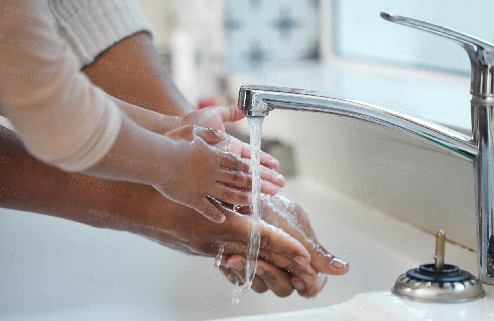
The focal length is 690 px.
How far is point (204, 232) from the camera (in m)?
0.811
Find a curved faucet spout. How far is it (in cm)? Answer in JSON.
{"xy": [355, 110], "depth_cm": 59.4}
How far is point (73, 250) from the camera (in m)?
0.930
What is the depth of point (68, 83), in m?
0.594
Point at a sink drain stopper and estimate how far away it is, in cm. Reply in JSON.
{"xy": [438, 280], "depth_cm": 62.7}
